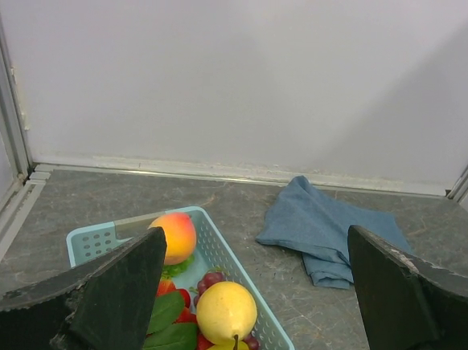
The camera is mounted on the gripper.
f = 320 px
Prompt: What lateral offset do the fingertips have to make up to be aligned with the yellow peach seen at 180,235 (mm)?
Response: About 111 mm to the left, I think.

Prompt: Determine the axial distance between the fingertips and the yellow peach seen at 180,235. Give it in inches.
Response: Something like 6.3 in.

